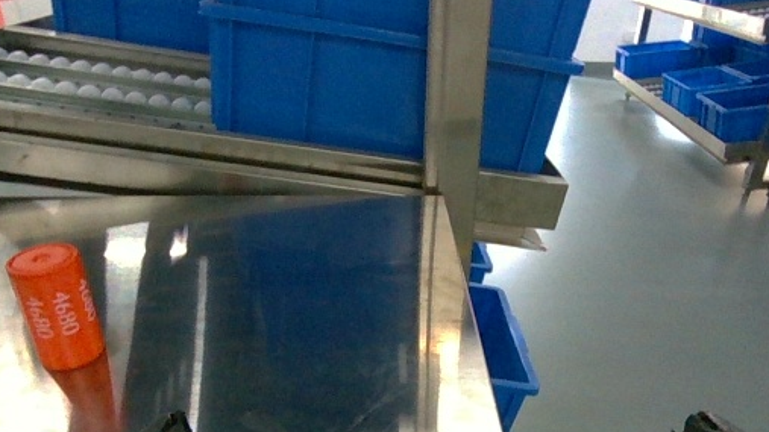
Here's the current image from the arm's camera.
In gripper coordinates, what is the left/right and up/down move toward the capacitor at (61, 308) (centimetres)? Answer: 23.4 centimeters to the left, 15.3 centimeters down
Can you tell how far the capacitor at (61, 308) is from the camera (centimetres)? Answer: 42.4 centimeters
